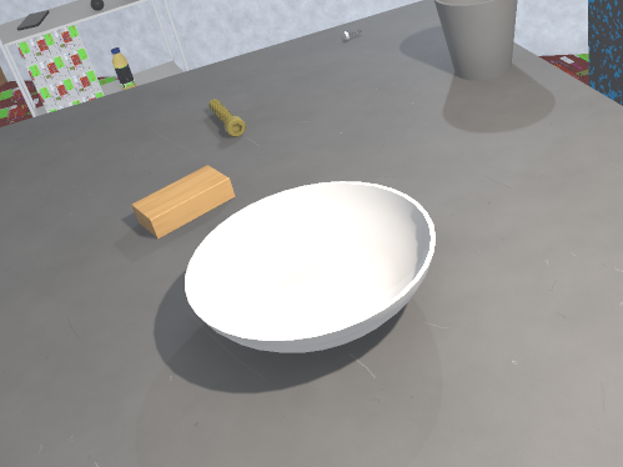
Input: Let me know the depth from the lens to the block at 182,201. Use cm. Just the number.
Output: 59.1
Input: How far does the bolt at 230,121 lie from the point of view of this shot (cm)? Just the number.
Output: 69.9
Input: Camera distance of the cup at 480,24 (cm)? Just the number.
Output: 65.7
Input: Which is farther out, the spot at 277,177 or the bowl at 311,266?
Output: spot at 277,177
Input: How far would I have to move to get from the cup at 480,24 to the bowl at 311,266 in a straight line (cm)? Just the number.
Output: 30.0
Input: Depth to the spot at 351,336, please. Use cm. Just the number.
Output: 40.7
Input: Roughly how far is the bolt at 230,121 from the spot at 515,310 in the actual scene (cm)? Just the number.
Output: 36.2
